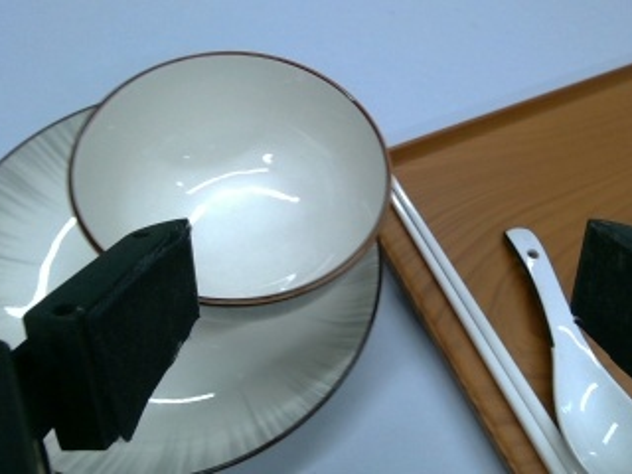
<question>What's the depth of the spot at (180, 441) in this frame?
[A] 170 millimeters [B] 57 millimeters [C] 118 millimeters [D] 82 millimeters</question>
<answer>A</answer>
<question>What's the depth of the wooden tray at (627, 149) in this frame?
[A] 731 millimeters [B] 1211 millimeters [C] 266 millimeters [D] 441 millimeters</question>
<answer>C</answer>
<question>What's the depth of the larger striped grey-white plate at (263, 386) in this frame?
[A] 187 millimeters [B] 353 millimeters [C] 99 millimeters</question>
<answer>A</answer>
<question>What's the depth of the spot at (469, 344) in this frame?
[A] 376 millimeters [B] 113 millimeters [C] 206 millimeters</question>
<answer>C</answer>
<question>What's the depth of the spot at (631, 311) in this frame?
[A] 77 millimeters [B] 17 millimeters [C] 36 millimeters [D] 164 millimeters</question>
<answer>A</answer>
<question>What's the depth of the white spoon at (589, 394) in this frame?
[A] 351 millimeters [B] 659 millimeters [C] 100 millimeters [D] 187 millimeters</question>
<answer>D</answer>
